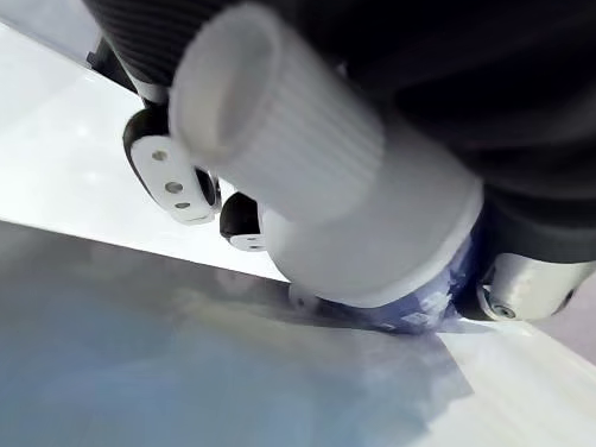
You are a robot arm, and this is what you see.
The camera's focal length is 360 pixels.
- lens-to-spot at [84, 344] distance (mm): 79
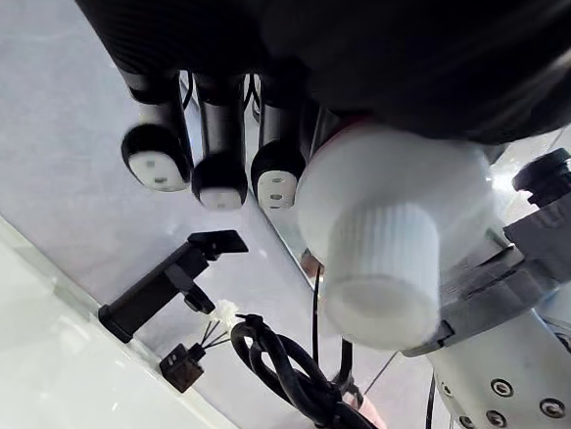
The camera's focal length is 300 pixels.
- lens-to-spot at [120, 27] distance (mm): 63
